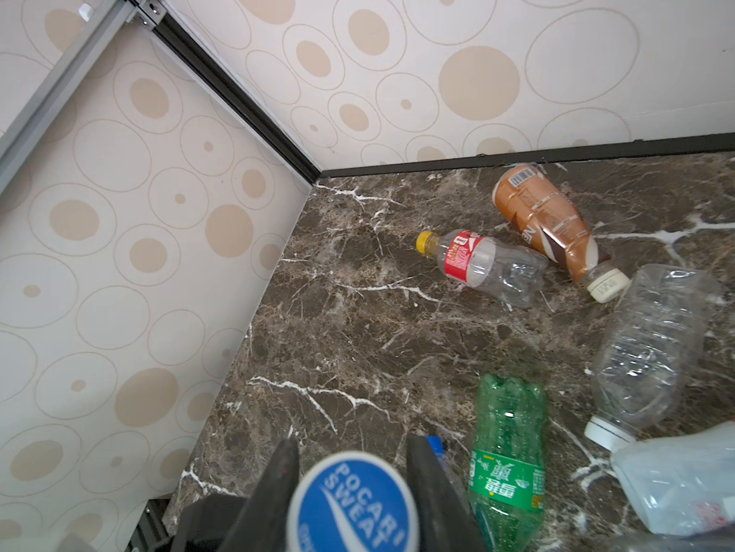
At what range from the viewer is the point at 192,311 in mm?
625

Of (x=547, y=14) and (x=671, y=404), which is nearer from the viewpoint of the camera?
(x=671, y=404)

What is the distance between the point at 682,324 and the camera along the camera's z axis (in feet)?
0.876

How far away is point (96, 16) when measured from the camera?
440mm

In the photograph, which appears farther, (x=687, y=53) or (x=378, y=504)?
(x=687, y=53)

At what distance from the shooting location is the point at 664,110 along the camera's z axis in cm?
36.8

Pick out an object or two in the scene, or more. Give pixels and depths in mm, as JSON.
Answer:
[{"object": "crumpled bottle", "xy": [648, 347], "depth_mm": 273}, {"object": "cloudy bottle", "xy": [712, 475], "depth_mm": 216}, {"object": "yellow-capped bottle", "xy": [467, 258], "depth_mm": 376}]

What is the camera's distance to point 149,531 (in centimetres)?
57.7

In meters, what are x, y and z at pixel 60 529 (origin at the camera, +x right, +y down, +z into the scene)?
(-0.512, 0.394, 0.509)

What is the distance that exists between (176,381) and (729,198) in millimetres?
829

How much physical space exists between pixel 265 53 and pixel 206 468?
2.209 ft

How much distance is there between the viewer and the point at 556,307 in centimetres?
36.2

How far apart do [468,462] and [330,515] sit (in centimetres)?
33.9

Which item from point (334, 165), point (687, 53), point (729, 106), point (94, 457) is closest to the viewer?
point (687, 53)

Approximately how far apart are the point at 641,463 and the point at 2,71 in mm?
786

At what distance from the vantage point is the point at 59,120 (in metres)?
0.445

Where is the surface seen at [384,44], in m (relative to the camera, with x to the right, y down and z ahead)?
(0.022, -0.290, 0.427)

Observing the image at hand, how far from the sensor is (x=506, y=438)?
28.8 centimetres
